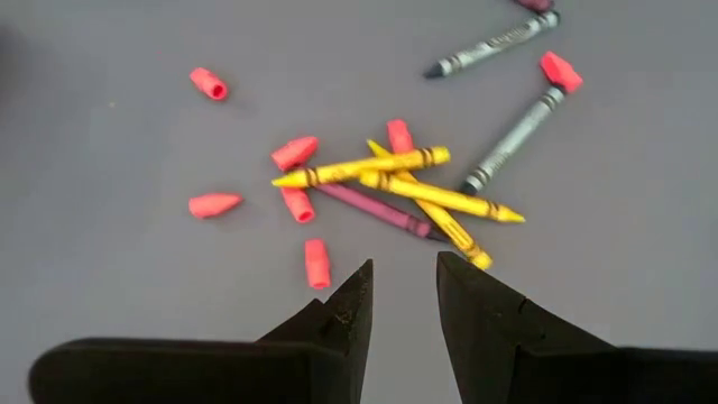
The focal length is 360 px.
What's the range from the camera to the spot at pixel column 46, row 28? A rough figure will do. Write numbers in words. Twenty-one centimetres.
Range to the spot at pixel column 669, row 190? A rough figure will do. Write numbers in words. Twenty centimetres.
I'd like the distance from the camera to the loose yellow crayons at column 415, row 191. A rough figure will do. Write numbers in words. Nineteen centimetres.
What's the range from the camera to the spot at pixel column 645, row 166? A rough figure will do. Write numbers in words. Twenty-one centimetres.
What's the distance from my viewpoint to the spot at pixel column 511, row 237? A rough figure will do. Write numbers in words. Twenty centimetres.
